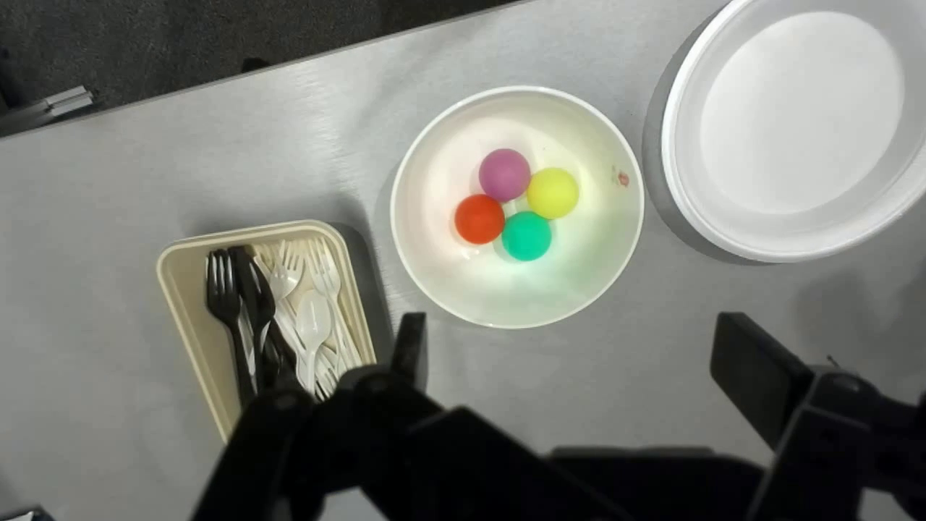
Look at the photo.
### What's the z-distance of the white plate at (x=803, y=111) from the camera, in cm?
About 41.5 centimeters from the camera.

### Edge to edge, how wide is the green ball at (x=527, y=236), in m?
0.041 meters

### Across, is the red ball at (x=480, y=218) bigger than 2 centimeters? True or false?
true

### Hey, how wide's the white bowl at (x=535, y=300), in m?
Roughly 0.181 meters.

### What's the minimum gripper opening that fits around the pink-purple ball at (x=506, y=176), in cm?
Just about 4.0 centimeters.

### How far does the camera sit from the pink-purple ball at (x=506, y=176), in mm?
About 403 millimeters.

